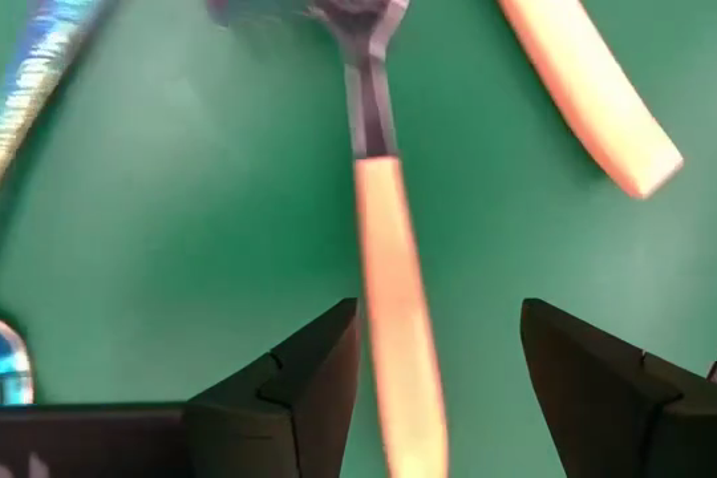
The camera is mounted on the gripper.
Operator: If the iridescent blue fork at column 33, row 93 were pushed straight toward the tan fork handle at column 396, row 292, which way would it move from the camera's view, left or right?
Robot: right
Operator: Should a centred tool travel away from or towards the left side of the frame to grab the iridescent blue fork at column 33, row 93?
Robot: towards
